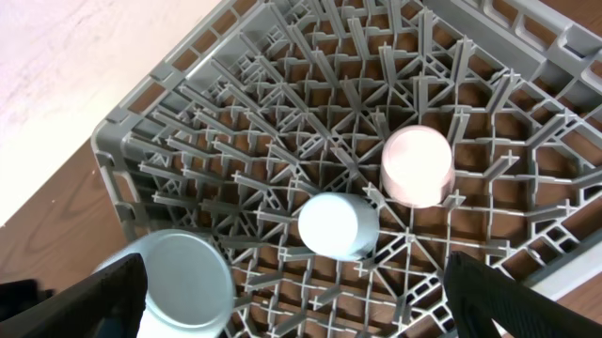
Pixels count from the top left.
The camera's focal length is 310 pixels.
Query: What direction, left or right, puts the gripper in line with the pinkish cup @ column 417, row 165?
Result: right
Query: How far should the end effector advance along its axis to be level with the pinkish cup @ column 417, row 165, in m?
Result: 0.167m
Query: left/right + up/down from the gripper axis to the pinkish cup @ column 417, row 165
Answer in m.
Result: right 0.101m and down 0.036m
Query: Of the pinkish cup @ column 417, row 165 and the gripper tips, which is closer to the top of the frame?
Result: the pinkish cup @ column 417, row 165
